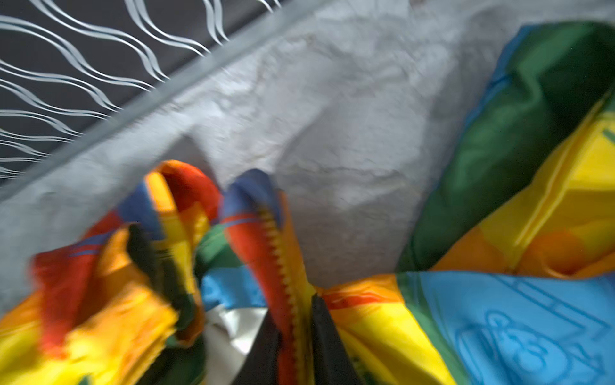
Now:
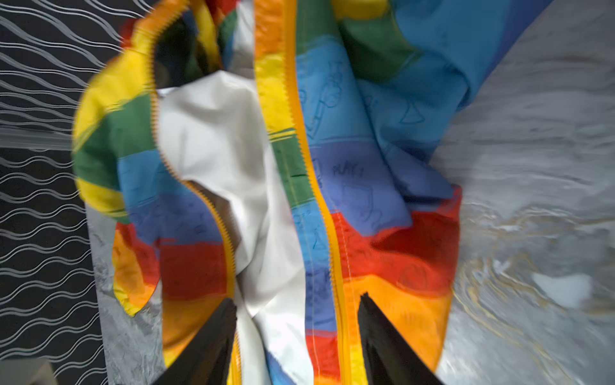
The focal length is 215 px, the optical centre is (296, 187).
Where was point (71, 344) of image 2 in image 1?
out of view
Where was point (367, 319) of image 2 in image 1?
on the gripper
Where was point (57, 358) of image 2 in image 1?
out of view
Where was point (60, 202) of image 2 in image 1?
out of view
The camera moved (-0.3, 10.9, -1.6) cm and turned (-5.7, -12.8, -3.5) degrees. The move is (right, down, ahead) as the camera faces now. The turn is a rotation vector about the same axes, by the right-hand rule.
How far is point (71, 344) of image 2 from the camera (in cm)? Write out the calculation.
In image 1: out of view, so can't triangulate
Depth by eye ≈ 54.1 cm
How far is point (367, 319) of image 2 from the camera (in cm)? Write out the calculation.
In image 1: it moves with the camera, so can't triangulate
Depth by eye ≈ 8.3 cm
